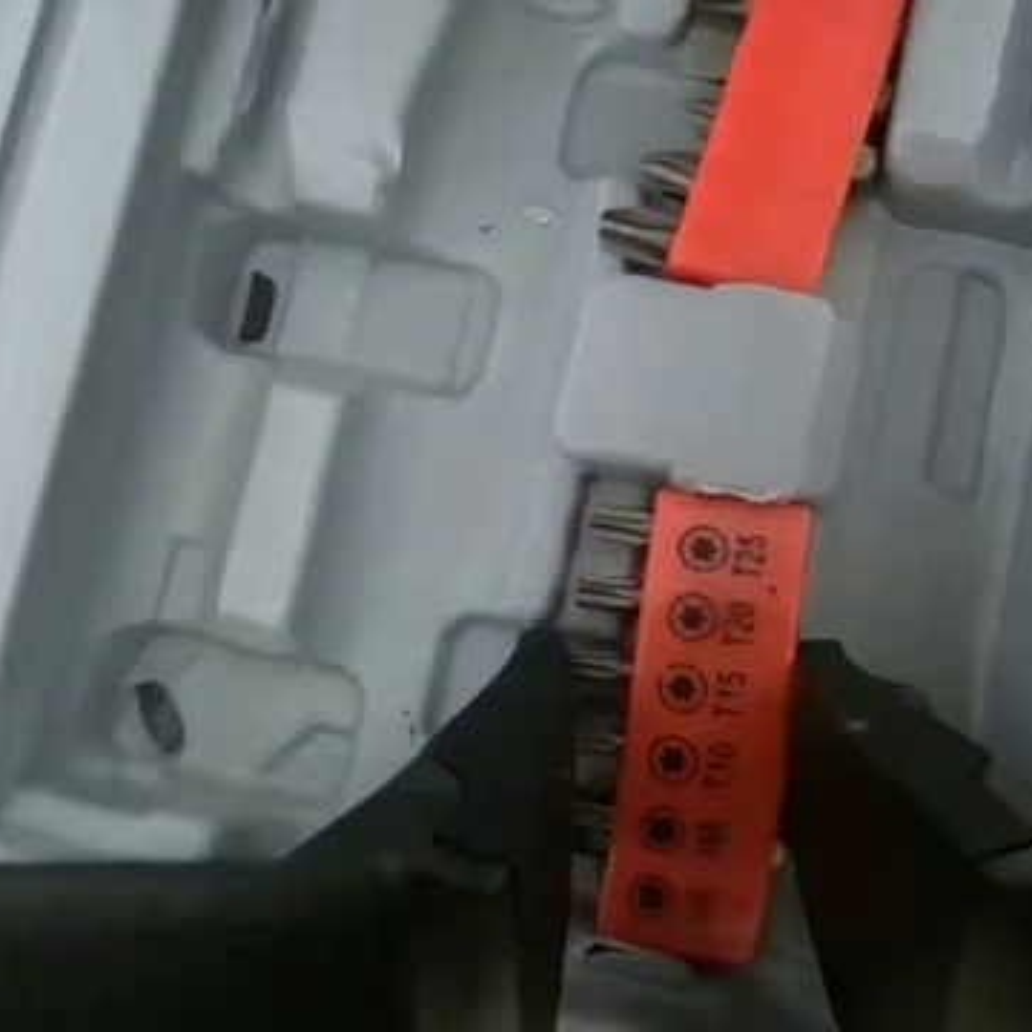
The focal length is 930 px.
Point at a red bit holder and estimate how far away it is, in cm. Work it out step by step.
Position in the image: (812, 58)
Edge pixels: (717, 116), (856, 161)
Size in the image = sqrt((856 - 717)**2 + (161 - 116)**2) = 146 px
Real size ~ 1.7 cm
Distance = focal length * real size / size in the image = 930 * 1.7 / 146 = 10.8 cm
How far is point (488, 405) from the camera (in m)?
0.12
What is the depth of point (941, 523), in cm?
11.5
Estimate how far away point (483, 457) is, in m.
0.12
